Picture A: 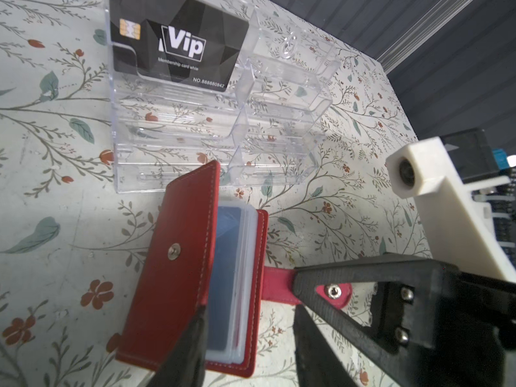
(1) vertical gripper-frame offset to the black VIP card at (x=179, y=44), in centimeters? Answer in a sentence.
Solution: The end-effector-frame vertical offset from the gripper line to the black VIP card at (x=179, y=44) comes out to 10.6 cm up.
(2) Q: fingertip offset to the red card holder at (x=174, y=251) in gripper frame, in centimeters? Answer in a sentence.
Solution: The gripper-frame move from the fingertips to the red card holder at (x=174, y=251) is 4.3 cm left, 0.3 cm up and 3.6 cm forward.
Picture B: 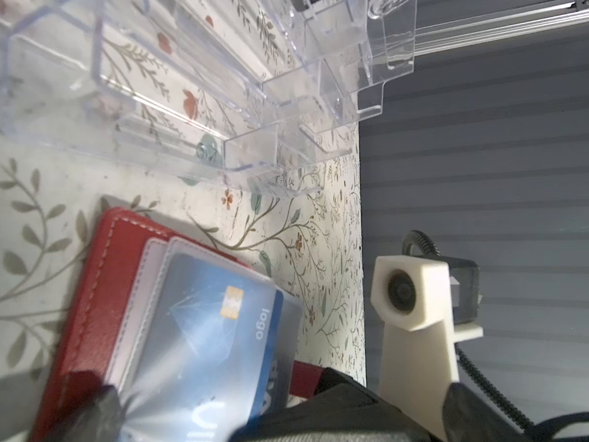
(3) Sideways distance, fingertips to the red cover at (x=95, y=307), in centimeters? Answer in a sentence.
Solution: I need to move sideways to line up with the red cover at (x=95, y=307), and the move is 5.0 cm left.
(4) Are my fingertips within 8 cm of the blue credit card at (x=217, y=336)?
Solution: yes
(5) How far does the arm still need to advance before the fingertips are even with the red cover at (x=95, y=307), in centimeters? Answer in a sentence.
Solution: For the fingertips to be even with the red cover at (x=95, y=307), the arm must advance 0.7 cm.
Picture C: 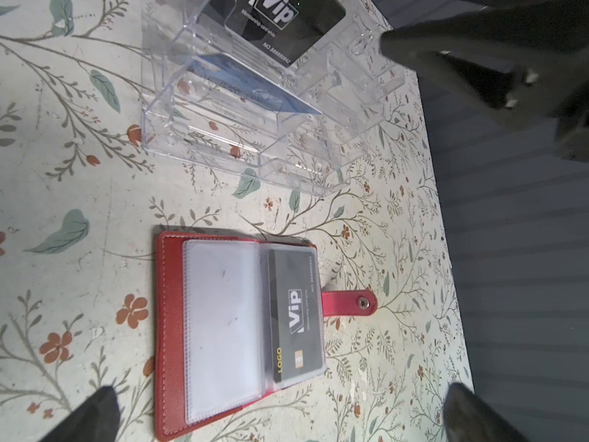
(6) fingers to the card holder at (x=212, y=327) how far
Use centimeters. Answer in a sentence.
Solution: The gap from the gripper tips to the card holder at (x=212, y=327) is around 11.1 cm.
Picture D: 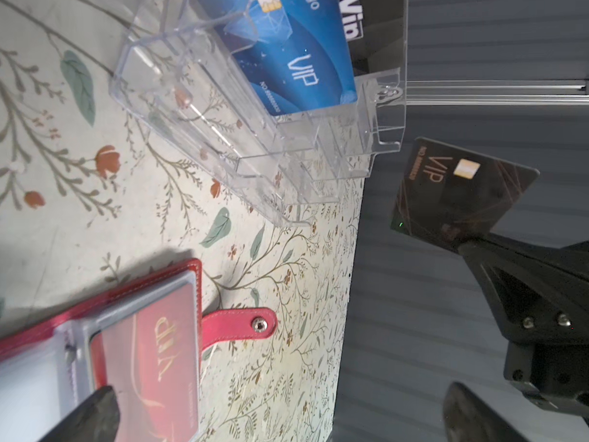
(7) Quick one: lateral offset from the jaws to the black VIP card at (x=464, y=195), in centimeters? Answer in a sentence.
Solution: The left/right displacement of the black VIP card at (x=464, y=195) relative to the tool tip is 10.0 cm right.
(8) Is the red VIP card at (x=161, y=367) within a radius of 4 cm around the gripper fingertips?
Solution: no
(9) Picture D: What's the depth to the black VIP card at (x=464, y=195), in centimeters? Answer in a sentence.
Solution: The black VIP card at (x=464, y=195) appears at a camera distance of 17.7 cm.
